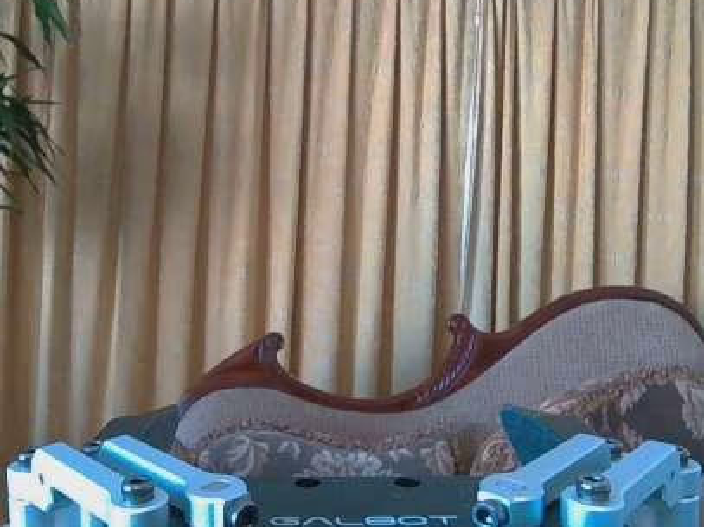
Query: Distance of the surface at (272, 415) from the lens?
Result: 1.91 m.
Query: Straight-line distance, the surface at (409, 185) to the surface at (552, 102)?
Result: 0.67 m.
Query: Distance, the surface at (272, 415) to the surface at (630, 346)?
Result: 1.07 m.
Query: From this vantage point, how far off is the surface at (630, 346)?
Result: 2.06 m.
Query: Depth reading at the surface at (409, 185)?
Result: 2.61 m.
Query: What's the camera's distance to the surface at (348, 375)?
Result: 2.59 m.
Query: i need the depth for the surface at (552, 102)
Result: 2.71 m.
